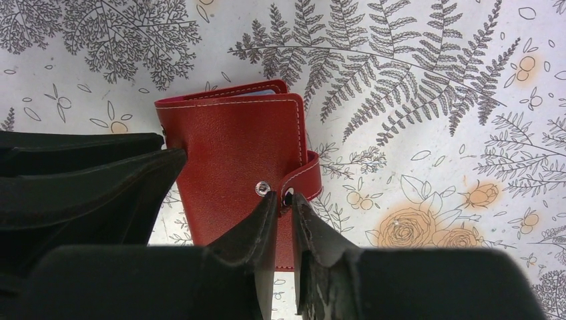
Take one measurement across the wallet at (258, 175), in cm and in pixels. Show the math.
Actual span ≈ 8.2 cm
Edge pixels: (181, 197), (317, 159)
Span in pixels = √((317 − 181)² + (197 − 159)²) = 141 px
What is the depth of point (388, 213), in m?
0.20
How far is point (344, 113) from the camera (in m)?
0.17
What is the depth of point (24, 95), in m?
0.16
